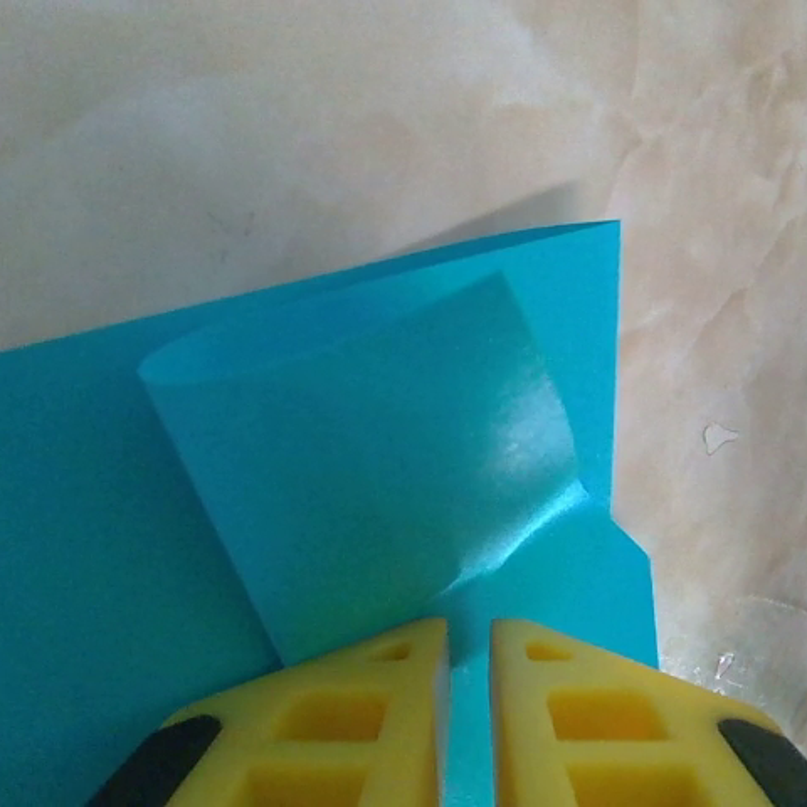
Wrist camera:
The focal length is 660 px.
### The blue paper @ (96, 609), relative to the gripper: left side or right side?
Left

